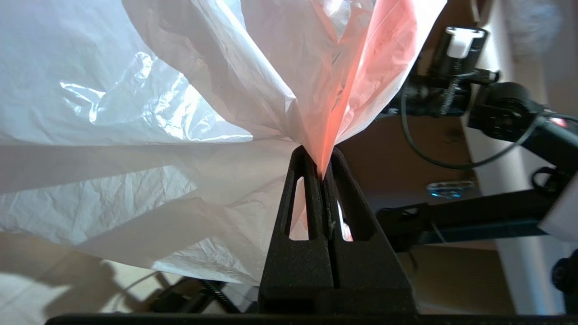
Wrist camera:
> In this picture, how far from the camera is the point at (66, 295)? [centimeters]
Looks like 69.0 centimeters.
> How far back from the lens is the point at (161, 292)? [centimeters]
Approximately 80.3 centimeters.
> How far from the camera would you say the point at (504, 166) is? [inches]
About 22.9 inches.
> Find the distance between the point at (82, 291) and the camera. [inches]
It's about 28.0 inches away.
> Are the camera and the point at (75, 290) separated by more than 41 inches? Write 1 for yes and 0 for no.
0
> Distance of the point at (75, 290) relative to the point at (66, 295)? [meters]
0.019 meters
